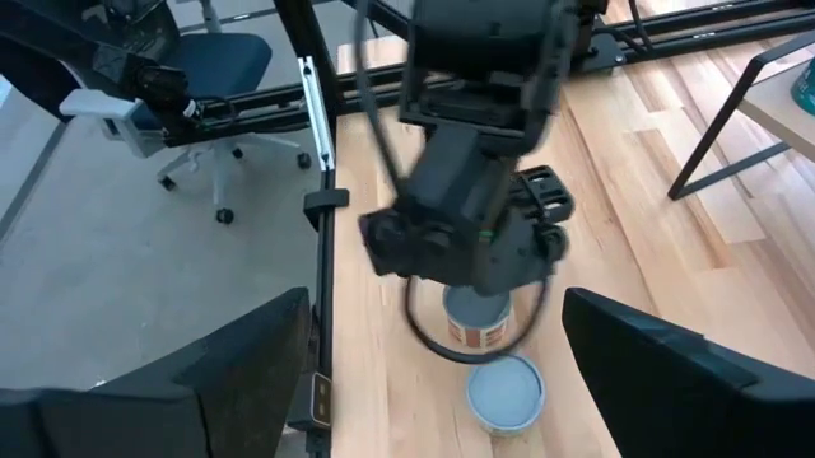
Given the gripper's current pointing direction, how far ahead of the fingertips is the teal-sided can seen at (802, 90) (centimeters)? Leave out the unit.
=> 25.2
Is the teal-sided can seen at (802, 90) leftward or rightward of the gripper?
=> right
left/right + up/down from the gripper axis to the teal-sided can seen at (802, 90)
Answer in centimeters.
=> right by 30.8, up by 4.6
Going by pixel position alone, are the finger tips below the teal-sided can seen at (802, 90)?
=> yes
